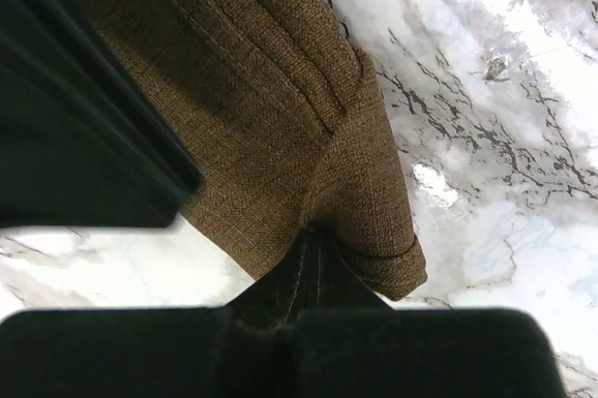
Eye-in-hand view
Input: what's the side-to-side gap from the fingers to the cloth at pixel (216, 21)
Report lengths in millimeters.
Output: 27 mm left
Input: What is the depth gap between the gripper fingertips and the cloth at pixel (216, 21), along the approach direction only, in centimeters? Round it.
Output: 3 cm
